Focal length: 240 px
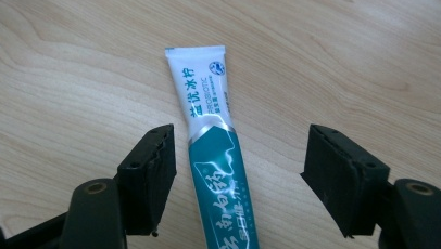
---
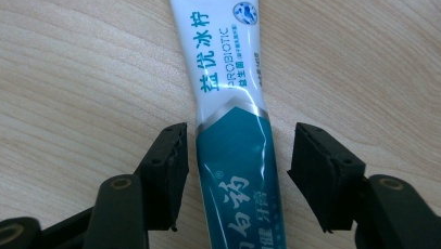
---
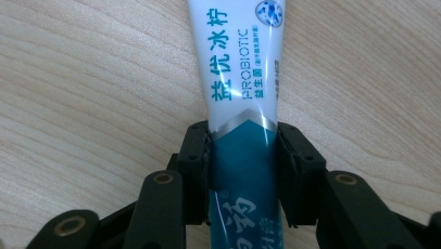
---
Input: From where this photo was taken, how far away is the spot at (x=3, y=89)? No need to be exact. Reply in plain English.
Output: 11 cm from the camera.
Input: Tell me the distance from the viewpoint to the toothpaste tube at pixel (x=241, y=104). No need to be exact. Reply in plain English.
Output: Its depth is about 8 cm.
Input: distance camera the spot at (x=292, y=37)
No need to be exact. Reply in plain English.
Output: Maybe 11 cm.
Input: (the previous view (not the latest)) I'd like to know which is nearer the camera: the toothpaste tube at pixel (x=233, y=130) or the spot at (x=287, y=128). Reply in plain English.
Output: The toothpaste tube at pixel (x=233, y=130) is nearer the lens.
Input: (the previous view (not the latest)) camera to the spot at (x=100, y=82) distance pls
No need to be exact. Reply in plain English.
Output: Roughly 12 cm.
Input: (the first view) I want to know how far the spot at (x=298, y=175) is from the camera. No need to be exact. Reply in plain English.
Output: Around 18 cm.
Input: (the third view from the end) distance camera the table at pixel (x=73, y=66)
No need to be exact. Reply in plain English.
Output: That's 18 cm.
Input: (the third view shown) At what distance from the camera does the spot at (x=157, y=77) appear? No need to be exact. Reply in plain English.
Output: The camera is 11 cm from the spot at (x=157, y=77).
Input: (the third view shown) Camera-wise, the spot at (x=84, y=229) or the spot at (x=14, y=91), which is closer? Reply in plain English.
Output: the spot at (x=84, y=229)
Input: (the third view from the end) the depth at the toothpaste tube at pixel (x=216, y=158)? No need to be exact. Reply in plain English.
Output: I'd say 15 cm.
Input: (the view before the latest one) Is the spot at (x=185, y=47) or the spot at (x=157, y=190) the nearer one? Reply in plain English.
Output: That's the spot at (x=157, y=190).
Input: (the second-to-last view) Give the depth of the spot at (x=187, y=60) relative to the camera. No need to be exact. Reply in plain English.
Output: Depth: 11 cm.
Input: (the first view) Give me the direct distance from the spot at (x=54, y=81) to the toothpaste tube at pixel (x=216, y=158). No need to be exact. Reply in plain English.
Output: Approximately 13 cm.
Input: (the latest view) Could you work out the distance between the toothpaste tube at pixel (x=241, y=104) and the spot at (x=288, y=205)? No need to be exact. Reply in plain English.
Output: About 4 cm apart.
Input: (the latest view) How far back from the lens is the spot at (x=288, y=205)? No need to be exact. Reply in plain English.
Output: I'd estimate 8 cm.
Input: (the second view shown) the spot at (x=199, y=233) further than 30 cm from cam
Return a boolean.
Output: false
